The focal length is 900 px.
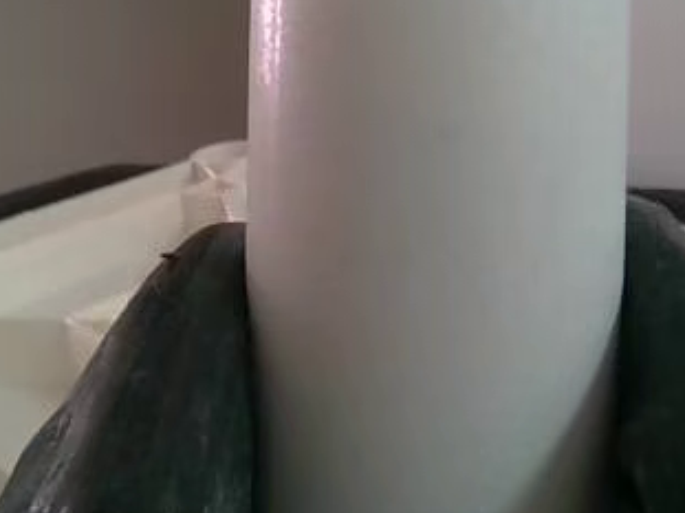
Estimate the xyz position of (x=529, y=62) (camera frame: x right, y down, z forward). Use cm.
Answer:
(1.4, -1.4, 6.4)

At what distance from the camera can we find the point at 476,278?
6.6 centimetres

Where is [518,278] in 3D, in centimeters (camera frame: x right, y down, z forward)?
(1.3, 0.2, 6.6)

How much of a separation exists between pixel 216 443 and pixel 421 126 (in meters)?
0.03

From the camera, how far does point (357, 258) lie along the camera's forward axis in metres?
0.07

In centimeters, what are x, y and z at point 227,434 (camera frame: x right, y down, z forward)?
(-0.9, 1.3, 6.8)

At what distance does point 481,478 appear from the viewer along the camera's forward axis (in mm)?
68

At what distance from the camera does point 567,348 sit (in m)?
0.07

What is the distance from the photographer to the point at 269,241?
0.07 m

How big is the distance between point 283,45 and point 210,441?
0.03 m

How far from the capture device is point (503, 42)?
0.209ft

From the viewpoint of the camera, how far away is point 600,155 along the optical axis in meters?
0.07

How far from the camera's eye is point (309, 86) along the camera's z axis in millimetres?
68

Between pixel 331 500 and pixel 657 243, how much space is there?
0.03 m

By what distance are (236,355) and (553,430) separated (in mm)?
25

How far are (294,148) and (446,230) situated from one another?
0.045 feet

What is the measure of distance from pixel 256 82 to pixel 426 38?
0.062ft

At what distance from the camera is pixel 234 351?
0.236 feet
